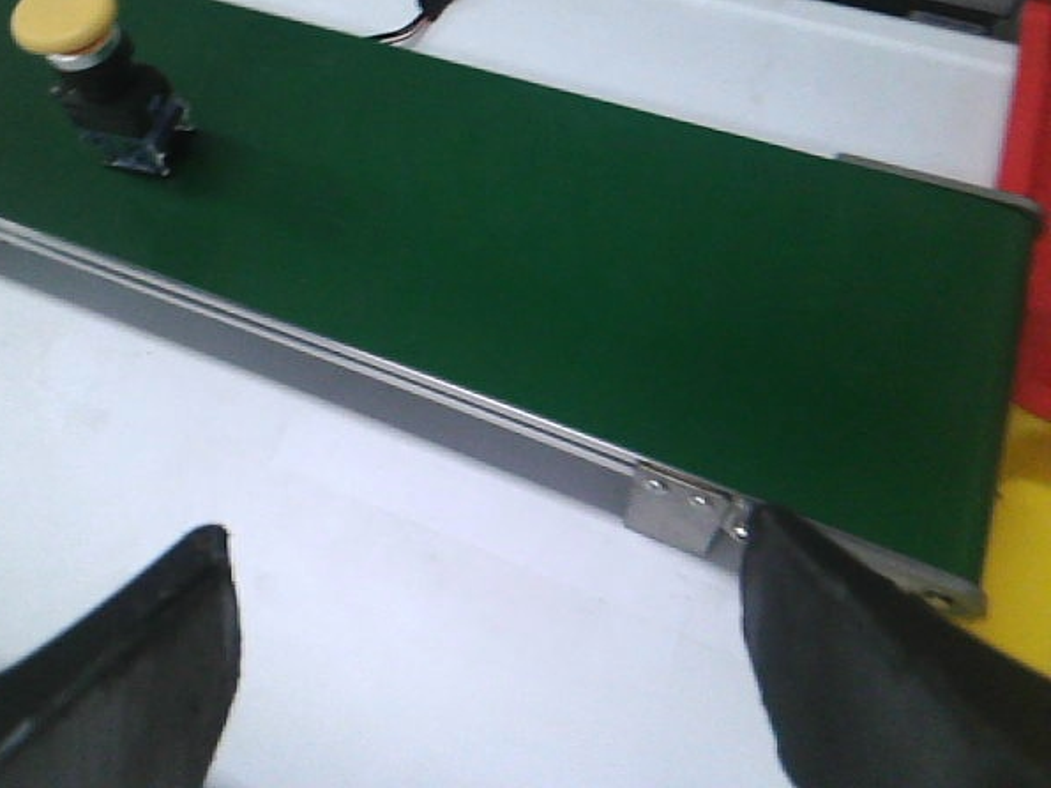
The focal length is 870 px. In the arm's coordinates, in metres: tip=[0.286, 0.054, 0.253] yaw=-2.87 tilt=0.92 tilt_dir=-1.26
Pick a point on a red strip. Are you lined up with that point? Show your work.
Red strip: at (1034, 99)
Spot straight below the gripper: (538, 755)
Gap right in the image ≈ 0.241 m
Gap up in the image ≈ 0.272 m
Image right, in the arm's axes = (cos(yaw), sin(yaw)) = (cos(-2.87), sin(-2.87)) = (-0.963, -0.268)
Image up, in the arm's axes = (-sin(yaw), cos(yaw)) = (0.268, -0.963)
Move = gap right × image right + gap up × image up = 0.241 × (-0.963, -0.268) + 0.272 × (0.268, -0.963) = (-0.159, -0.327) m
Goal = tip + move = (0.286, 0.054) + (-0.159, -0.327) = (0.127, -0.273) m
Distance to move = √((-0.159)² + (-0.327)²) = 0.364 m
Lined up (within 0.02 m)? 0.364 ≥ 0.02, so no
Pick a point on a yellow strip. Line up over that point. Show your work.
Yellow strip: at (1027, 557)
Spot straight below the gripper: (538, 755)
Gap right in the image ≈ 0.189 m
Gap up in the image ≈ 0.073 m
Image right, in the arm's axes = (cos(yaw), sin(yaw)) = (cos(-2.87), sin(-2.87)) = (-0.963, -0.268)
Image up, in the arm's axes = (-sin(yaw), cos(yaw)) = (0.268, -0.963)
Move = gap right × image right + gap up × image up = 0.189 × (-0.963, -0.268) + 0.073 × (0.268, -0.963) = (-0.162, -0.121) m
Goal = tip + move = (0.286, 0.054) + (-0.162, -0.121) = (0.124, -0.067) m
Distance to move = √((-0.162)² + (-0.121)²) = 0.202 m
Lined up before moving (within 0.02 m)? 0.202 ≥ 0.02, so no
